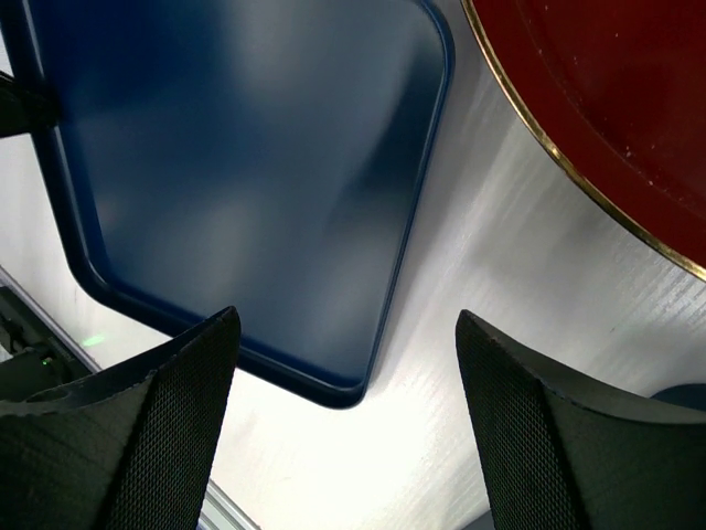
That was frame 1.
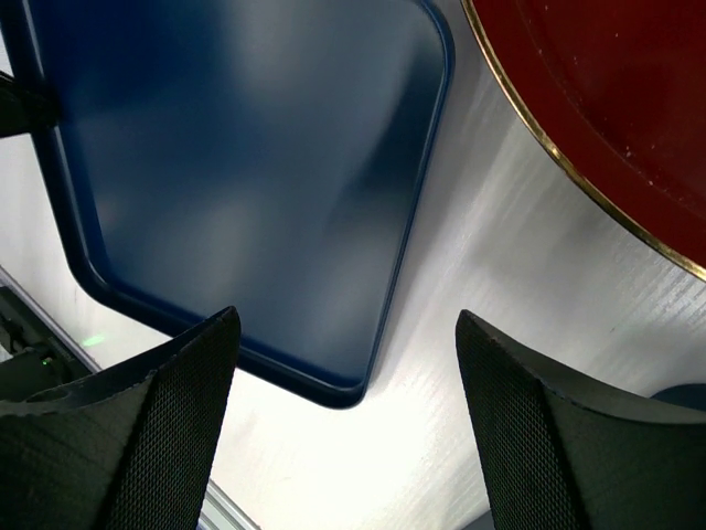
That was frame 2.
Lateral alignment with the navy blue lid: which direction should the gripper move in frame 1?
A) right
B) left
B) left
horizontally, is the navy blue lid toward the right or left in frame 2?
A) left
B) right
A) left
